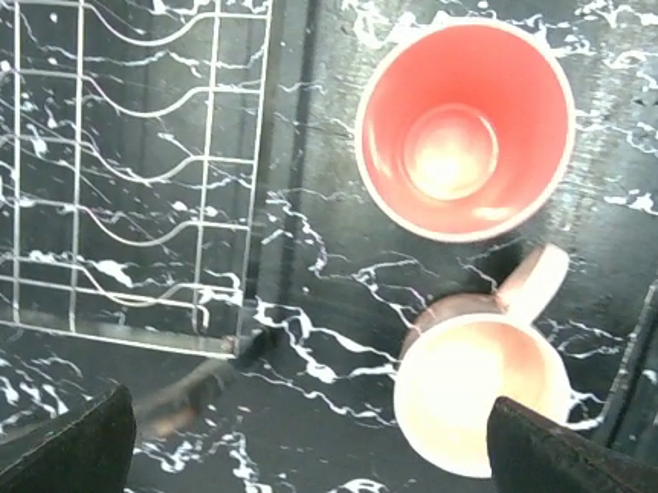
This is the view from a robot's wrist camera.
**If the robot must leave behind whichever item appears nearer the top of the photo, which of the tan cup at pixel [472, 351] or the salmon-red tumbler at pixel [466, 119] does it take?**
the tan cup

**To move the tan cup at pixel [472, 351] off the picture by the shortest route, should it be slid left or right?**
right

